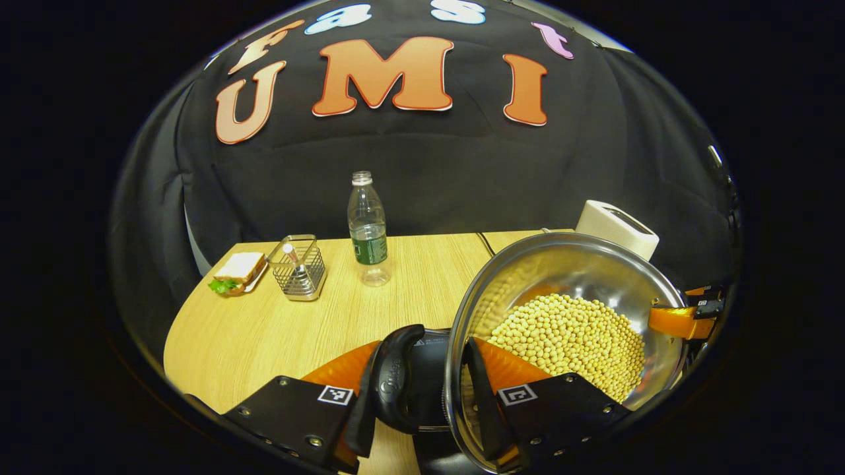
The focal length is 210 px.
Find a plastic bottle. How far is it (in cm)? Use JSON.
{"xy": [365, 212], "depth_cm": 31.3}
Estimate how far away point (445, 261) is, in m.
0.433
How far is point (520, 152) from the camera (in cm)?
51.7
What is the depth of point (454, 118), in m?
0.459
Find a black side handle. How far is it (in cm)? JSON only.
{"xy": [391, 361], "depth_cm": 10.0}
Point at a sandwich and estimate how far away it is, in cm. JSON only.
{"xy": [241, 268], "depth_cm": 32.9}
